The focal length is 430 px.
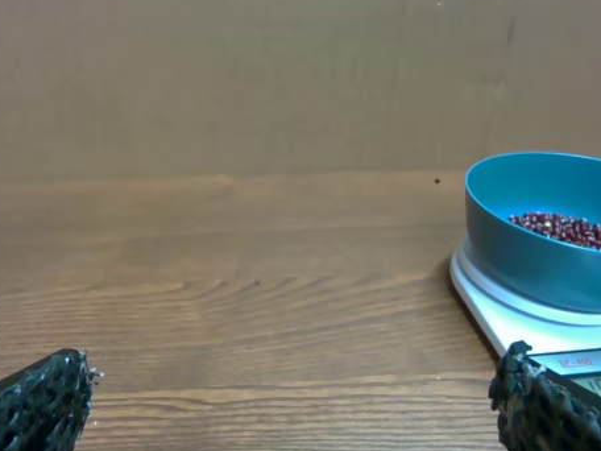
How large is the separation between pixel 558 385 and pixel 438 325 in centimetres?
28.5

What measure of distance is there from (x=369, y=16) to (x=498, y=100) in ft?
0.712

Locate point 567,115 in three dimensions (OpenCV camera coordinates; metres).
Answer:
(0.381, -0.157, 0.607)

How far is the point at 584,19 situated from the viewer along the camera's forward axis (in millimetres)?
545

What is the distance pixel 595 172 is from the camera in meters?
0.381

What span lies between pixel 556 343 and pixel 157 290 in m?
0.326

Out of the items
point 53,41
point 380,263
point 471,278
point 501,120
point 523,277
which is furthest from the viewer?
point 501,120

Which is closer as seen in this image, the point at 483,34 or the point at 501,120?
the point at 483,34

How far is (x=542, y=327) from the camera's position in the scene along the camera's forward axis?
1.027ft

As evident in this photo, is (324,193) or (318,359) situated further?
(324,193)

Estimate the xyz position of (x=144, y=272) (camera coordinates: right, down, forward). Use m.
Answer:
(-0.152, 0.046, 0.416)

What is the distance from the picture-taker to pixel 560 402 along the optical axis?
0.246 ft

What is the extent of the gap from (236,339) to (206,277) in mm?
90

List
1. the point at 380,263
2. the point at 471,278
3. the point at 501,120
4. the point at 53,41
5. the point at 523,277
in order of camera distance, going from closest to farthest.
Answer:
the point at 523,277
the point at 471,278
the point at 380,263
the point at 53,41
the point at 501,120

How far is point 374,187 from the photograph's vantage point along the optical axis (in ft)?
1.887

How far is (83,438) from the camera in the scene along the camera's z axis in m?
0.266

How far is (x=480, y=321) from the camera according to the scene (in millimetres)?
334

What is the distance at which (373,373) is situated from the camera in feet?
1.014

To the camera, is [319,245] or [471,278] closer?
[471,278]

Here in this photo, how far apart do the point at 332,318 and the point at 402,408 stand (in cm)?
9.5

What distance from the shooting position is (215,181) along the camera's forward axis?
1.973ft

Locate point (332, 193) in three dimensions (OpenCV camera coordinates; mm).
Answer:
(42, -42, 564)

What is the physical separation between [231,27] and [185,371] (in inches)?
16.27
